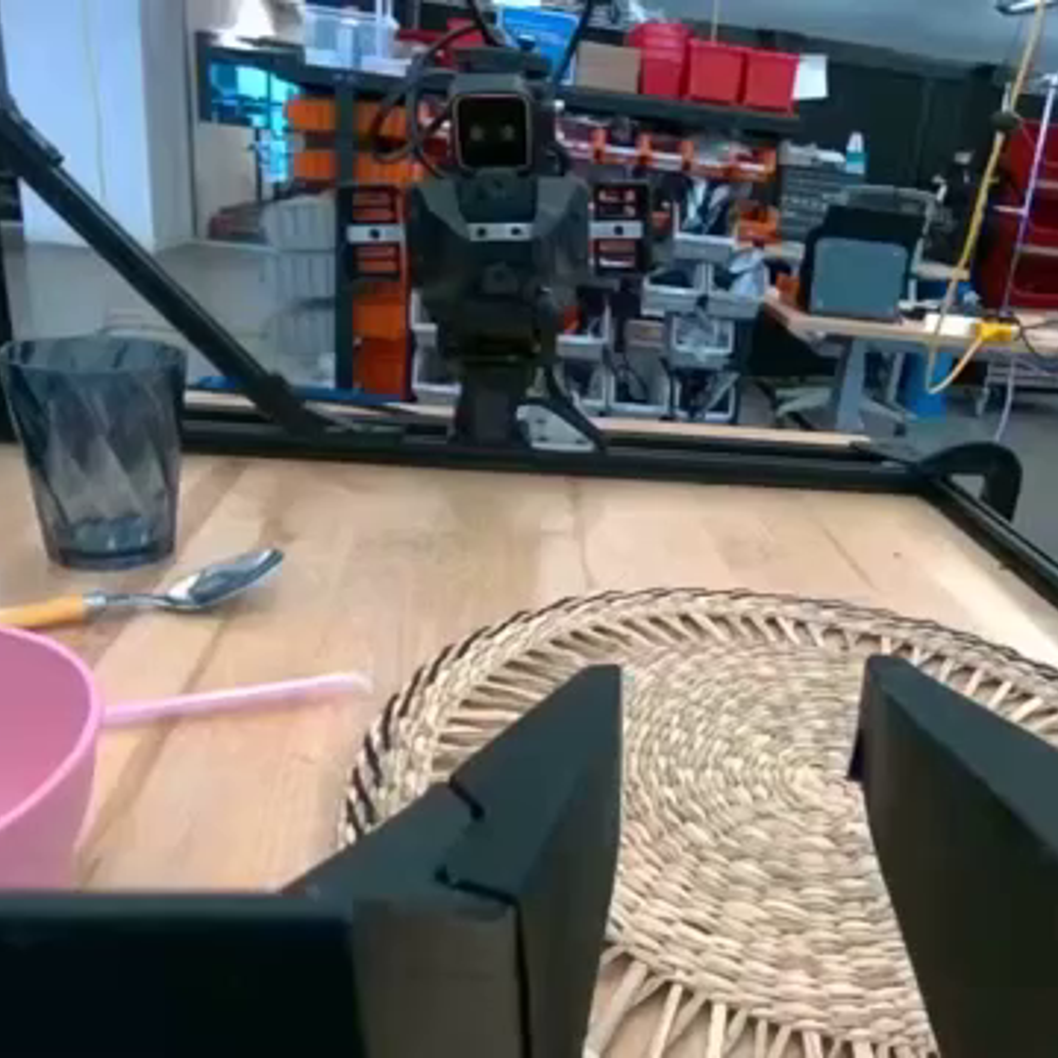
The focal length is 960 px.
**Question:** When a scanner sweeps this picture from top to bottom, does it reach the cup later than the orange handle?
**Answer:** no

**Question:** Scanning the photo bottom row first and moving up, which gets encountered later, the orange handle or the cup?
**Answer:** the cup

